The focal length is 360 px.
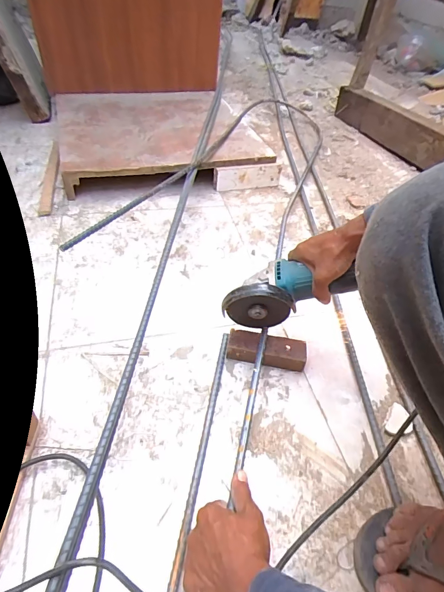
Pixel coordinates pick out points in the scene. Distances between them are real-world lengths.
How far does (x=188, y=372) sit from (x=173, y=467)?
14.4 centimetres

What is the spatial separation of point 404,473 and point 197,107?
1196mm

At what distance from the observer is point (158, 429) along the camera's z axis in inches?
20.08

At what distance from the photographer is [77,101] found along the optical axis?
1.17 meters

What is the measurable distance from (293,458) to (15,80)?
4.398ft

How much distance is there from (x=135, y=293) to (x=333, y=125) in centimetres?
114.1

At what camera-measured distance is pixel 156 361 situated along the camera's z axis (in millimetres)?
587

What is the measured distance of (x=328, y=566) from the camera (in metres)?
0.41

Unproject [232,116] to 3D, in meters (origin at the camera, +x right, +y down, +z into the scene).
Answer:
(0.034, -0.584, 1.184)

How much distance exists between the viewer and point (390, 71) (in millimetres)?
2248

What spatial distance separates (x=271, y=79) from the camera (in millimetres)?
1853

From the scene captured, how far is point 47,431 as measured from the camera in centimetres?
49.5

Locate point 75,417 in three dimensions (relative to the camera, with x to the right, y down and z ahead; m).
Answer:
(-0.208, 0.171, 0.514)

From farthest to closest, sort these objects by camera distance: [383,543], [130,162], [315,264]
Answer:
[130,162], [315,264], [383,543]

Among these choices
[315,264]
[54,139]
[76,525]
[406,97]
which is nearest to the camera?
[76,525]

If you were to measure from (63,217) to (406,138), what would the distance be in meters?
1.09

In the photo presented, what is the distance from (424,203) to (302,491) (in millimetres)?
392

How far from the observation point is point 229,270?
770 mm

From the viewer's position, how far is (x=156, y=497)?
44.5 centimetres

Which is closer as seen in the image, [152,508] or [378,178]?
[152,508]

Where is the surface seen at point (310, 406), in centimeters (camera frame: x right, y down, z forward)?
(13.3, 16.8, 55.1)

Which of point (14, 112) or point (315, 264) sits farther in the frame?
point (14, 112)

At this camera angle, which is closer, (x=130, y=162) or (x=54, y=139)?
(x=130, y=162)
